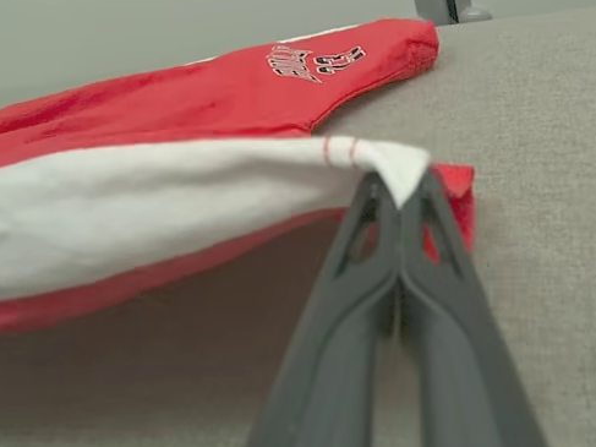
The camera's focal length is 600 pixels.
1. What is the depth value of point (163,375)?
[a] 0.221 m
[b] 0.324 m
[c] 0.103 m
[d] 0.151 m
a
2. Tell me if point (517,21) is farther away than point (129,218).
[a] Yes
[b] No
a
3. Looking at this photo, what's the depth of point (514,91)?
[a] 0.529 m
[b] 0.281 m
[c] 0.150 m
b
4. how far is point (517,21) from point (129,218) in real life
[a] 0.163 m
[b] 0.322 m
b
5. Point (203,94) or point (22,222): which one is nearer the camera?
[a] point (22,222)
[b] point (203,94)
a
6. Depth estimate for point (519,53), please.
[a] 0.786 m
[b] 0.314 m
[c] 0.497 m
b
7. need distance point (203,94) to point (514,91)
[a] 0.171 m
[b] 0.286 m
a
